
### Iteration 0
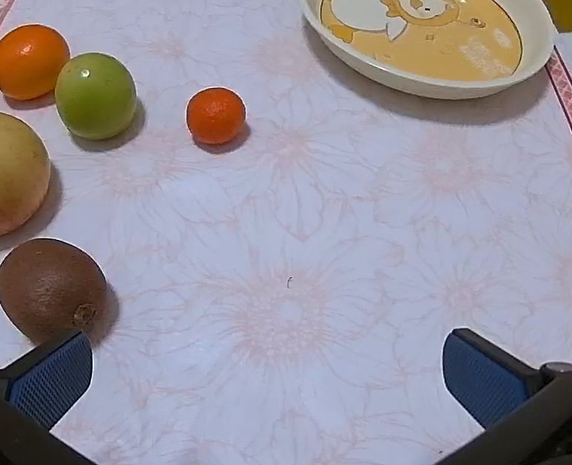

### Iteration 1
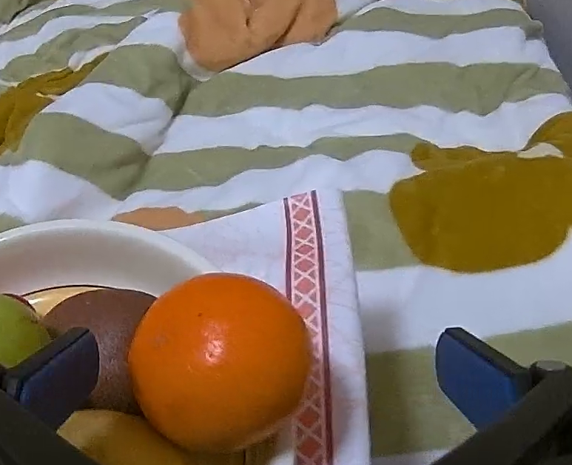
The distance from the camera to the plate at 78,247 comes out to 23.8 centimetres.
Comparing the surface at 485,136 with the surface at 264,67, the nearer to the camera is the surface at 485,136.
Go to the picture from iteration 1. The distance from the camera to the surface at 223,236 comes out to 28.2 centimetres.
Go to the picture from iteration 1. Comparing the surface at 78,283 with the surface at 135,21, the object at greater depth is the surface at 135,21.
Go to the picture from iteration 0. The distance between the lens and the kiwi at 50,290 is 24.7 centimetres.
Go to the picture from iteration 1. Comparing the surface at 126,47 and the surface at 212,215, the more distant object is the surface at 126,47.
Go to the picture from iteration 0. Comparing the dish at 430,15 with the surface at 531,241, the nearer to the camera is the surface at 531,241.
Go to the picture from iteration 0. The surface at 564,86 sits 37.6 centimetres from the camera.
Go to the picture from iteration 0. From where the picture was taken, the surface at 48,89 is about 35.1 centimetres away.
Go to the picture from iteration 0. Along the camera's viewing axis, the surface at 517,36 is 39.8 centimetres out.
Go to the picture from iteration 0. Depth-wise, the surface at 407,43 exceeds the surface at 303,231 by 7.8 centimetres.
